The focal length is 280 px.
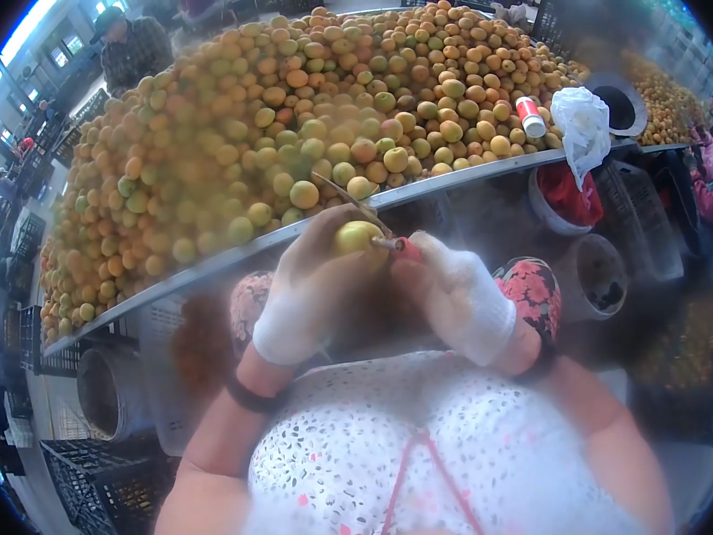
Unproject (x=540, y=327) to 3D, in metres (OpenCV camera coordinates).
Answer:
(0.282, 0.091, 0.346)

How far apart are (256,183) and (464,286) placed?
464mm

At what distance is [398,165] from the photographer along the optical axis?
472 mm

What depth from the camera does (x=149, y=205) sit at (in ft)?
1.57

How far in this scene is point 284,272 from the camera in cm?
21.5

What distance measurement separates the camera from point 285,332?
210 millimetres

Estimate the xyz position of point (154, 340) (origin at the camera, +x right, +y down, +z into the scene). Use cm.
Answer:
(-64.6, 22.8, 67.7)

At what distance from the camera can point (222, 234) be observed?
494 mm

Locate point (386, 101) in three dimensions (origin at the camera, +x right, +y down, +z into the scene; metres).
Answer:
(0.067, -0.382, 0.546)

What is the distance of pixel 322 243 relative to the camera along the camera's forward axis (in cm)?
22.4

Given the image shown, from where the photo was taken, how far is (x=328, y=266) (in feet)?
0.67

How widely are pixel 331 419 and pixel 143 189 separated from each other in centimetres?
61.5

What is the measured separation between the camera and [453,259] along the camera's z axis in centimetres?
19.8

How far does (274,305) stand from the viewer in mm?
207
